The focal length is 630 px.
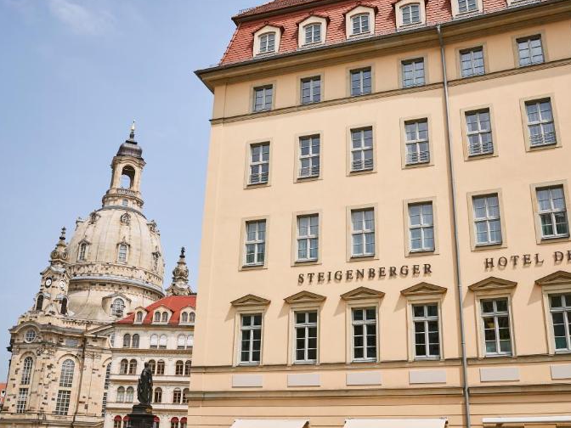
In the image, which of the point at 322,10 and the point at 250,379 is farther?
the point at 322,10

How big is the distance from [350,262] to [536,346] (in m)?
6.80

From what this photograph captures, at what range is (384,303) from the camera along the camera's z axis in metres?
21.6

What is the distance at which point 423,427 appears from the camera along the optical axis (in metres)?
19.2

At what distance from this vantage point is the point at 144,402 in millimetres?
43083

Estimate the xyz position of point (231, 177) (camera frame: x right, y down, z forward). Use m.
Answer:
(-2.20, -1.51, 25.97)

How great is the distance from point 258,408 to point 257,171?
9.24m

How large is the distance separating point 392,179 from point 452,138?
2.59 meters

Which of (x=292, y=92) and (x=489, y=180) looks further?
(x=292, y=92)

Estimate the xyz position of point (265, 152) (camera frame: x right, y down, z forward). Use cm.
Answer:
(-81, -251, 2587)

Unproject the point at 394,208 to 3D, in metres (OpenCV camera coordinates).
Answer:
(3.95, -0.20, 22.72)

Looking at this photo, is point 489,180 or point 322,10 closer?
point 489,180

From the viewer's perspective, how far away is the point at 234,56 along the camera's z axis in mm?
27646

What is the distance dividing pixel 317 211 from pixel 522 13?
34.0 feet

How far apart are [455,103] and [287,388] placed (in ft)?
39.3

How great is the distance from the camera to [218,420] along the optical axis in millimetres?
22491

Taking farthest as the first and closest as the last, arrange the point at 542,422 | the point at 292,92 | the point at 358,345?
the point at 292,92 > the point at 358,345 > the point at 542,422

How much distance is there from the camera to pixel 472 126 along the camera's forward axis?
22.8 metres

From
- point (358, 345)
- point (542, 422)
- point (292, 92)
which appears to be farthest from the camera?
point (292, 92)

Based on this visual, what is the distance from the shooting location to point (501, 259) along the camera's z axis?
20.7m

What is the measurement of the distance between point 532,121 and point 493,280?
19.7 ft

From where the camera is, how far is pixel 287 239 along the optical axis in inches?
943

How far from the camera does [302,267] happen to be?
23315 mm
